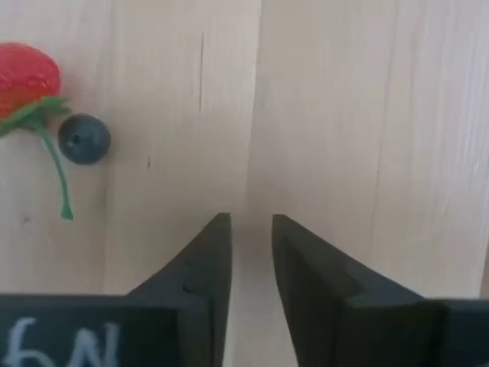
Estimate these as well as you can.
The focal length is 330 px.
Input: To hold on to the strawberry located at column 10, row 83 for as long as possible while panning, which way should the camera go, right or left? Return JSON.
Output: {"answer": "left"}
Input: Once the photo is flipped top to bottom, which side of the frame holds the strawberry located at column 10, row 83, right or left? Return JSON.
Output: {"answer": "left"}
